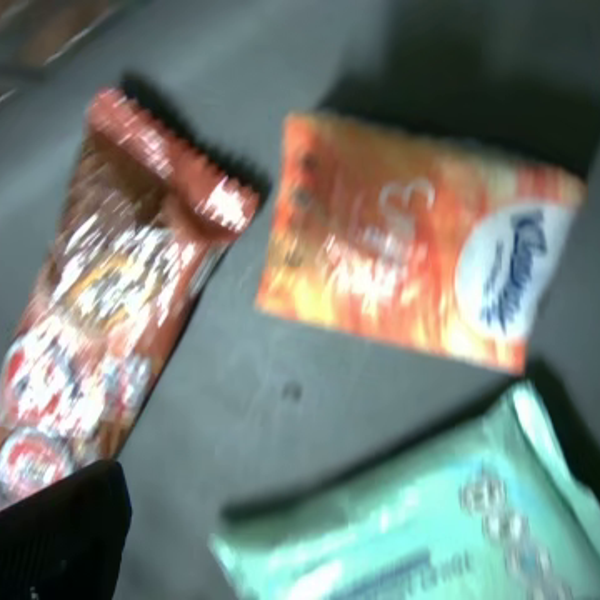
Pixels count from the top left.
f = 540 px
Compute the left/right, up/down and forward/back components of the move to the orange tissue packet seen at (415, 242), in the hand frame. Report lengths in inches. A rough figure will do. Number only. Count right and down and forward as positive.
[0, -1, 2]
Approach-axis distance from fingertips to the mint-green packet seen at (425, 525), please. Report lengths in inches. A rough figure will do. Number only.
2
how much further forward from fingertips to the red-brown snack bar seen at (92, 325)
Report lengths in inches. A rough figure will do. Number only.
3
The mint-green packet seen at (425, 525) - up or down from the gripper's centerline in the wrist image?
down
